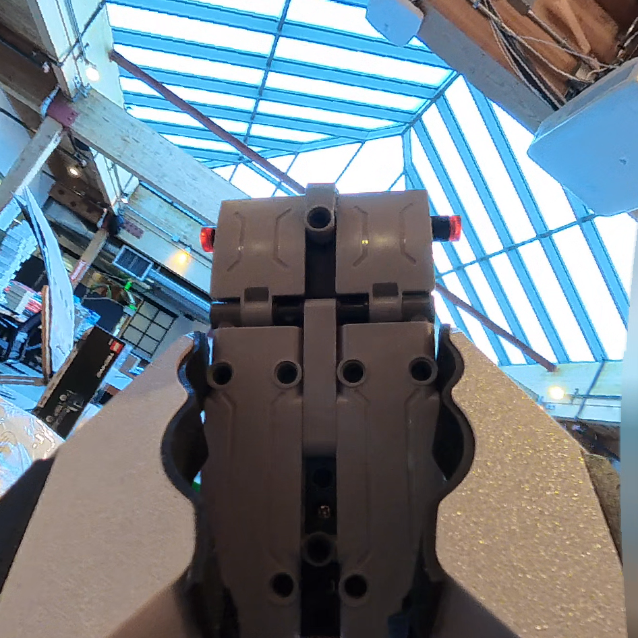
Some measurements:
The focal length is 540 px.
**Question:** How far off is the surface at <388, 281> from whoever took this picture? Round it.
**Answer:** Maybe 14 centimetres.

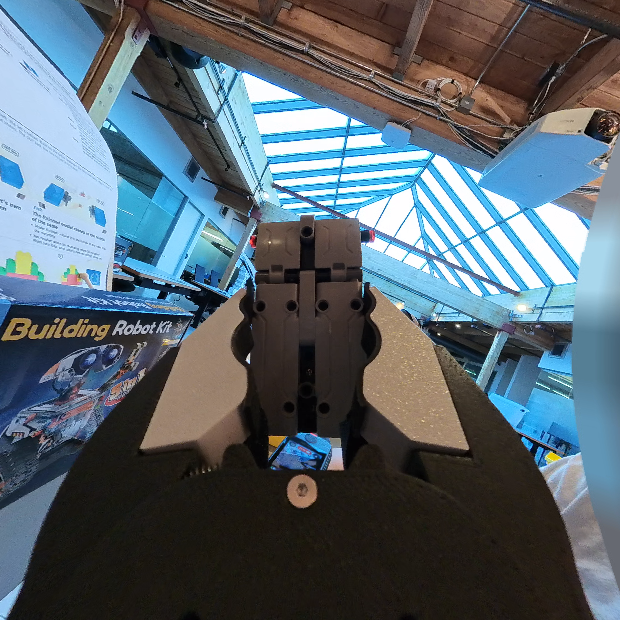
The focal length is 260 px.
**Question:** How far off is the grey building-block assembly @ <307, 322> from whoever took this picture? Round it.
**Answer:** Maybe 13 centimetres.

